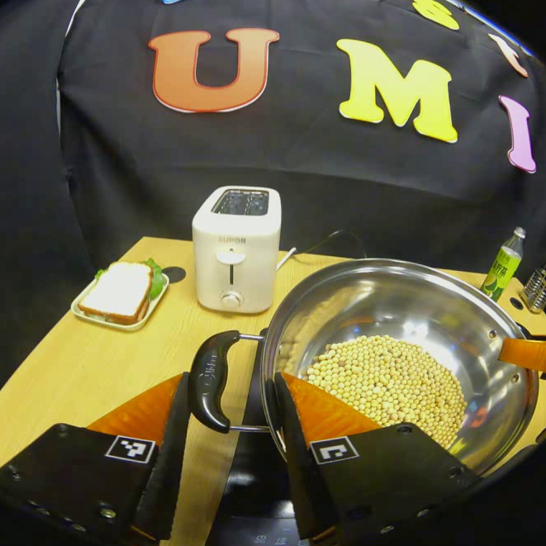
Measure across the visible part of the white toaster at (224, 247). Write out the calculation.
Actual size: about 10.9 cm
Opposite edges: (194, 246), (277, 251)
Size in pixels = sqrt((277 - 194)^2 + (251 - 246)^2) = 83 px
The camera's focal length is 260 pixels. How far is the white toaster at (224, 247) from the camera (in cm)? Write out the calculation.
Distance from the camera = focal length * actual size / size in pixels = 260 * 10.9 / 83 = 34.1 cm
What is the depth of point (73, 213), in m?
0.58
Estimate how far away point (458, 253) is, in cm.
59.5
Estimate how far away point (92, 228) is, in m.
0.65
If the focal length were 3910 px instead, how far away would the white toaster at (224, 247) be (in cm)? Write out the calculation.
Distance from the camera = focal length * actual size / size in pixels = 3910 * 10.9 / 83 = 513.5 cm
